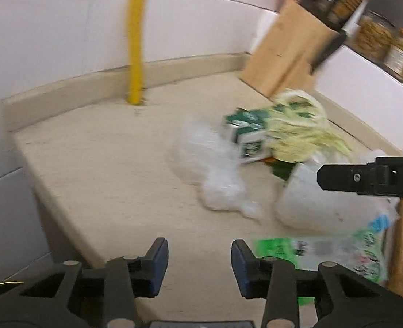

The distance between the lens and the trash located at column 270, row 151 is 34.0 cm.
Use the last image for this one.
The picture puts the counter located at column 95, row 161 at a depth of 28.1 cm.
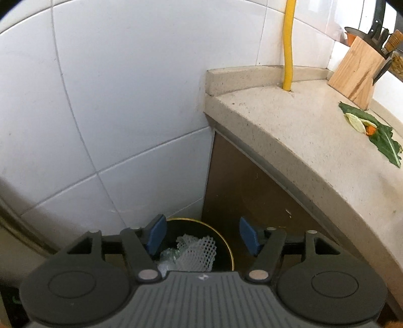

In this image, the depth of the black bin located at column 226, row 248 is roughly 39.9 cm.
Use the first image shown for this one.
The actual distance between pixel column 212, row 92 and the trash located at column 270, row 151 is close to 20.0 cm.
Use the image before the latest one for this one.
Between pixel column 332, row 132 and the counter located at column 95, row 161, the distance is 29.3 cm.
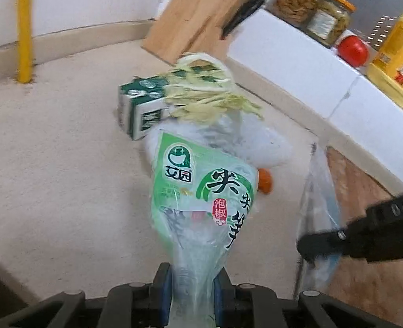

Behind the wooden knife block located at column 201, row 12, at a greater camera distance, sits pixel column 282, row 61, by 10.4 cm.
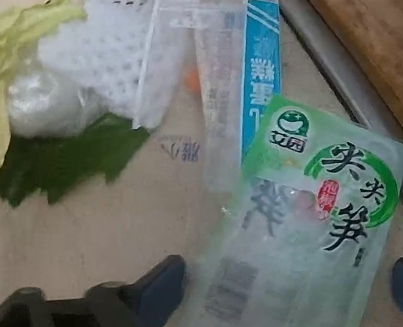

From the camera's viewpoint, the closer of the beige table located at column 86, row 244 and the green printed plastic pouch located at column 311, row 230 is the green printed plastic pouch.
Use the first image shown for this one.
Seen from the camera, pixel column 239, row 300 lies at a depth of 20.4 cm.
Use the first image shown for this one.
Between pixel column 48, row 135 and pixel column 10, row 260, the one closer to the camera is pixel column 48, row 135.
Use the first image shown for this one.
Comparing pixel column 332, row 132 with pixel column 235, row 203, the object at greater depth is pixel column 332, row 132.
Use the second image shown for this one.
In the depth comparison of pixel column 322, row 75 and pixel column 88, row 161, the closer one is pixel column 88, row 161.
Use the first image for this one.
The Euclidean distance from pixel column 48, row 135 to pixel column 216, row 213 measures 21.7 cm.
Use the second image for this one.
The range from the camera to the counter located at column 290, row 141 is 22.3 cm.
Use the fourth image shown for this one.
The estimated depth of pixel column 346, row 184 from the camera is 15.5 cm.
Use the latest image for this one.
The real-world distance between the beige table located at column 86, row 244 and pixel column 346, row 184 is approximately 12.3 cm.
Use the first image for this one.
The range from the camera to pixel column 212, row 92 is 49.1 cm.
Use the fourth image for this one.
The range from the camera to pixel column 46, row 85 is 17.2 cm.
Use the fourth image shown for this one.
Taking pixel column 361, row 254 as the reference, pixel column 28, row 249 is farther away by 4.2 cm.
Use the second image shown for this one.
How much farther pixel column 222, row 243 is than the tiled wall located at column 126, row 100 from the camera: 19.1 cm.
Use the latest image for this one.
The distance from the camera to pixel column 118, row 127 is 20.3 cm.
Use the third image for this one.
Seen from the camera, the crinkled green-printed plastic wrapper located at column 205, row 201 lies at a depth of 15.1 cm.
